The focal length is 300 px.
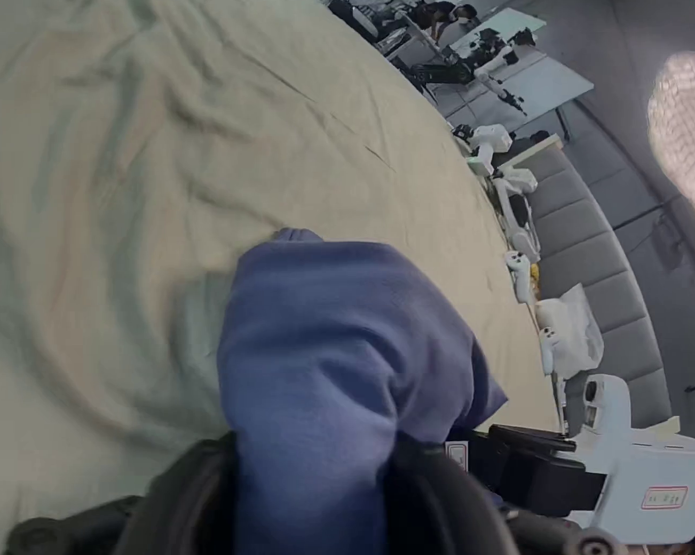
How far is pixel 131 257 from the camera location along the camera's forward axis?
0.09m

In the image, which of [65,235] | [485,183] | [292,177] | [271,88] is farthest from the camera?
[485,183]

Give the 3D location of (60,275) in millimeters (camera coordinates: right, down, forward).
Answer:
(-93, -3, 69)

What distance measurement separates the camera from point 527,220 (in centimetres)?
84.0

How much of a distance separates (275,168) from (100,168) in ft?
0.33

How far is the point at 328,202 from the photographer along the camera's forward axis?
200 millimetres

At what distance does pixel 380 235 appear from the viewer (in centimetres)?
23.5

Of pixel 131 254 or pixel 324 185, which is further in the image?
pixel 324 185

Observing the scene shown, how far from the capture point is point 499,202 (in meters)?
0.85

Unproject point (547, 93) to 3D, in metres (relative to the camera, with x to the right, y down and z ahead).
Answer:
(1.937, -1.807, 2.177)

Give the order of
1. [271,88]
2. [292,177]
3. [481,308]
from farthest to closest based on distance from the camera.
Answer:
[481,308] → [271,88] → [292,177]

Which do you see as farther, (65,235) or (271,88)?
(271,88)

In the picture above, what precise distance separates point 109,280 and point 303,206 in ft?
0.39

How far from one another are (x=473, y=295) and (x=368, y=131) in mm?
230

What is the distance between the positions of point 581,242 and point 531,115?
7.051 feet

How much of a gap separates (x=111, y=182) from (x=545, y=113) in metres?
3.17

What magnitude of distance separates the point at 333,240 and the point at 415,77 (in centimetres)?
275.9

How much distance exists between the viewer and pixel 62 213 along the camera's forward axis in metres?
0.07

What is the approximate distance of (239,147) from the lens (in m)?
0.16

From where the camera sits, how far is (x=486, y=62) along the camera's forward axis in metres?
2.01

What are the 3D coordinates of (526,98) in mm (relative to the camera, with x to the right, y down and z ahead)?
(1788, -1802, 2368)

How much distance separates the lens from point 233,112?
6.53 inches

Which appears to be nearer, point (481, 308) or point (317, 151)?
point (317, 151)
